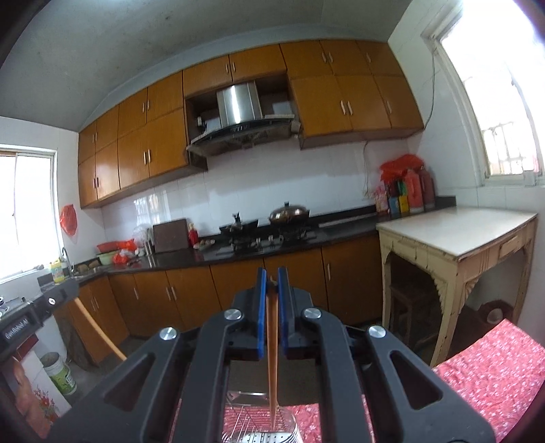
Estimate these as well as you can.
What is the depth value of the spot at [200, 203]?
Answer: 191.7cm, roughly.
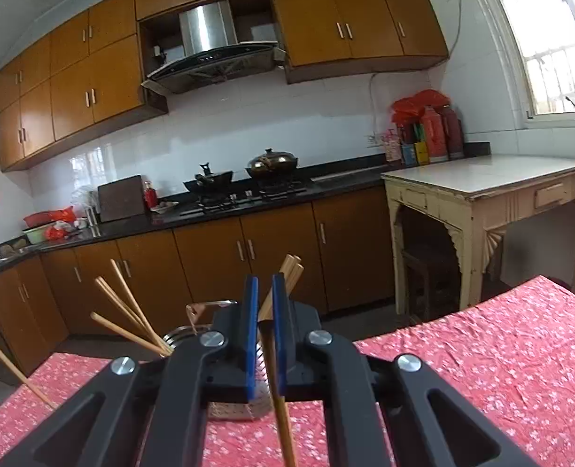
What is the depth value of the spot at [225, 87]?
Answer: 181.5cm, roughly.
